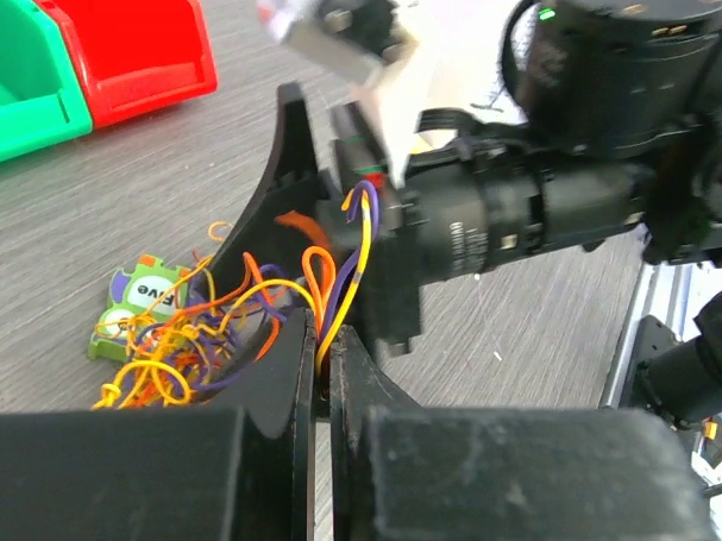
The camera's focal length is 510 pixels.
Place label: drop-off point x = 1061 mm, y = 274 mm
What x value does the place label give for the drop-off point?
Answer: 1061 mm
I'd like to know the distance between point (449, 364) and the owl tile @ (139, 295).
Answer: Roughly 9.1 inches.
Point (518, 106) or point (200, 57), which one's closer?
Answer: Point (518, 106).
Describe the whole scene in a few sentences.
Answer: A black gripper in the foreground holds a few yellow, orange and purple strands above a grey wood-grain surface, with a tangle of similar strands nearby. A green tile with the word "Five" on it lies beside the tangle, and green and red bins sit at the upper left. A black robot arm reaches in from the right.
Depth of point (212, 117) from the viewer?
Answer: Roughly 17.5 inches.
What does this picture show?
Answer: It shows robot grippers working with a tangle of colourful strands on a grey wood-grain table.
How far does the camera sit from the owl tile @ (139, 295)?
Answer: Roughly 11.7 inches.
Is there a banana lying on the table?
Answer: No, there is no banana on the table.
